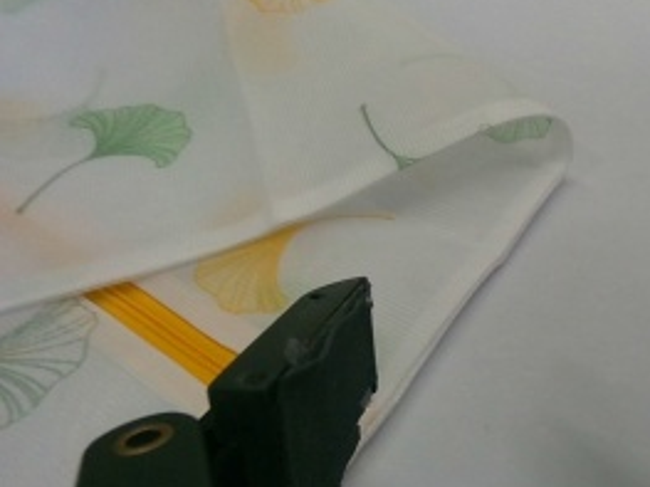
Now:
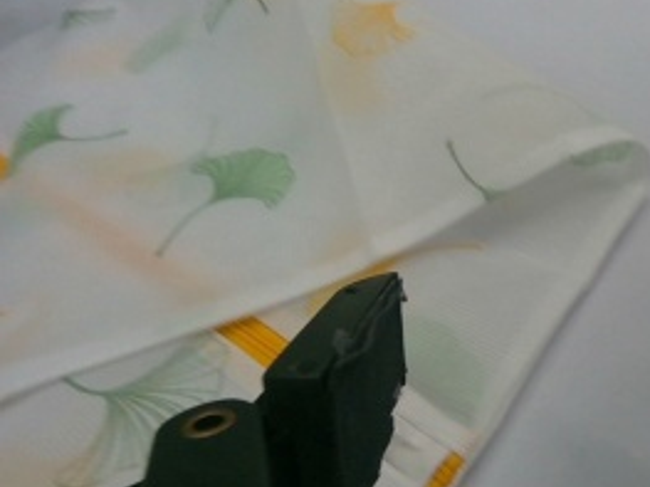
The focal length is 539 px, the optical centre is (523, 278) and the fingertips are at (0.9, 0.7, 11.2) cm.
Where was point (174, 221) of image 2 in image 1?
[42, 176]
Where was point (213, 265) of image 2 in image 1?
[87, 226]
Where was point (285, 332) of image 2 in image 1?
[168, 300]
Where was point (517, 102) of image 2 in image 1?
[437, 72]
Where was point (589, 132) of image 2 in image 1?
[510, 104]
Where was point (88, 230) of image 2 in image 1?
out of view
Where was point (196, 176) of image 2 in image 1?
[75, 130]
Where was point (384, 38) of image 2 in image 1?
out of view
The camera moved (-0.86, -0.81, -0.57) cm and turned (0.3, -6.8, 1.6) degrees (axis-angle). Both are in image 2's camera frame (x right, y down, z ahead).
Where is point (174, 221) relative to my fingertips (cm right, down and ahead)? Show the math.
In image 1: (42, 176)
Lens distortion: small
Corrected for the turn = (42, 176) rotated by (-0.3, 6.8, -1.6) degrees = (144, 199)
Shift in x = 144 - 174 = -30 px
Pixels from centre = 144 - 523 = -379 px
Depth = (focal length · move right - pixels from centre · move ahead) / shift = (539 · (-0.86) - (-379) · (-0.57)) / (-30) = (-463.54 - 216.03) / (-30) = -679.57 / (-30) = 22.7 cm
Right of the camera = (x - centre x) · depth / focal length = (174 - 523) · 22.7 / 539 = -14.7 cm
Down from the camera = (y - centre y) · depth / focal length = (221 - 278) · 22.7 / 539 = -2.4 cm
From the fingertips = (right, down, depth) - fingertips = (-14.7, -2.4, 22.7) - (0.9, 0.7, 11.2) = (-15.6, -3.1, 11.5) cm
Between the fingers? no
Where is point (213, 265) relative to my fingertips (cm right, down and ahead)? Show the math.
In image 1: (87, 226)
Lens distortion: small, but the shift is too small to rely on once the turn is undone
Depth ≈ 20.1 cm
Right of the camera = (x - centre x) · depth / focal length = (213 - 523) · 20.1 / 539 = -11.6 cm
Down from the camera = (y - centre y) · depth / focal length = (265 - 278) · 20.1 / 539 = -0.5 cm
From the fingertips = (right, down, depth) - fingertips = (-11.6, -0.5, 20.1) - (0.9, 0.7, 11.2) = (-12.5, -1.2, 8.9) cm
Between the fingers? no
